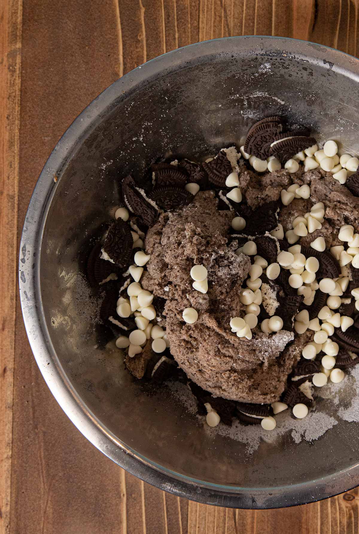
How broad is the oreo cookie piece located at column 118, row 243? In inches, please. Number only.
0.8

How long do you think the oreo cookie piece located at column 118, row 243 is? In inches, please. Number only.
1.3

Longest side of the chocolate cookie chunk located at column 138, row 202 — how long? In inches, please. Number only.
1.5

